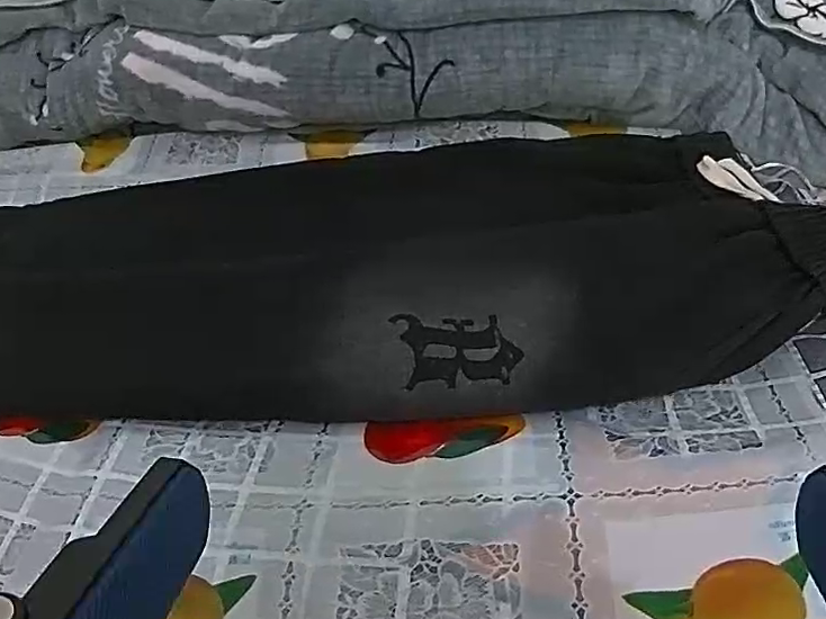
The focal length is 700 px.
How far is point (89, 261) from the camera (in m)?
0.47
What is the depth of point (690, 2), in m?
0.55
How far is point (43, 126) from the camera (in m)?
0.63
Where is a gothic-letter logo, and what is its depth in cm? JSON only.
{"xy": [455, 347], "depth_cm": 37.7}
